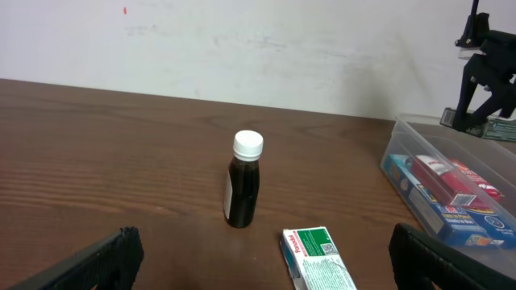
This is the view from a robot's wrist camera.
For horizontal centring in the image, the container at x=476, y=229 has to move to the left.
Horizontal direction the box at x=318, y=270 must be moved in the image to align with the gripper: left.
The box at x=318, y=270 is the target; the vertical direction the white cap at x=247, y=144 needs to travel in the image is down.
In the camera's frame, moving the bottle at x=243, y=182 to where the box at x=318, y=270 is takes 72 millimetres to the right, 77 millimetres down and 35 millimetres back.
In this photo, the way the container at x=476, y=229 must go, left or right, to reach the white cap at x=247, y=144 is left.
Looking at the image, the container at x=476, y=229 is positioned relative to the bottle in this vertical direction: down.
